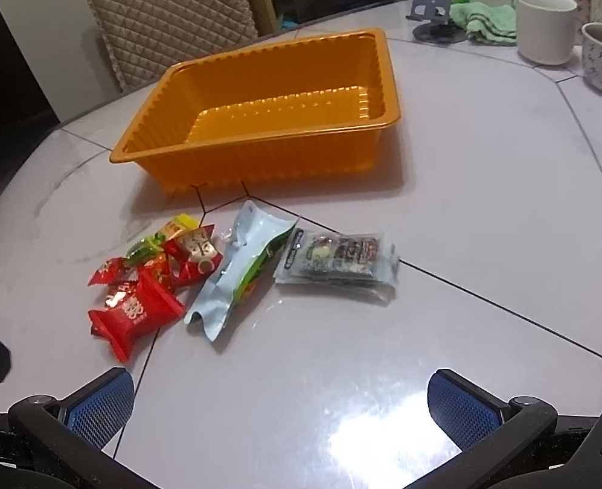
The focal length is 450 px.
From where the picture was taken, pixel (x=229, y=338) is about 32.6cm away.
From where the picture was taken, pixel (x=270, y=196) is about 42.6cm away.
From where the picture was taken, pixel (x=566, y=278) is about 29.6cm away.
